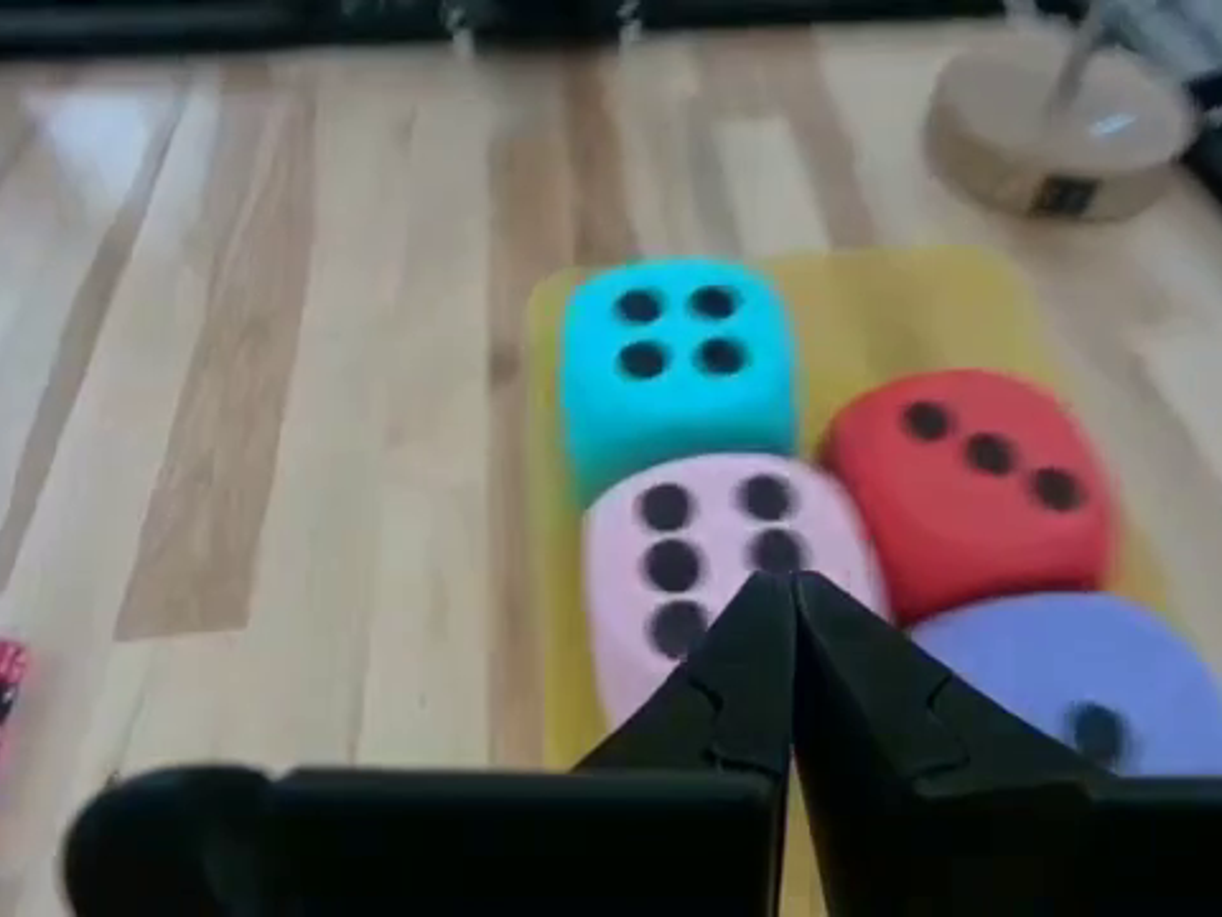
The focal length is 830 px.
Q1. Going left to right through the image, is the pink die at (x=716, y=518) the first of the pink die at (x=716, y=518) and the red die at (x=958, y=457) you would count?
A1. yes

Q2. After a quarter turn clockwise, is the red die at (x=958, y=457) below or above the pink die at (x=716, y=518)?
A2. below

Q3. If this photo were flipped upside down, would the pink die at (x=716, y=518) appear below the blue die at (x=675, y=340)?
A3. no

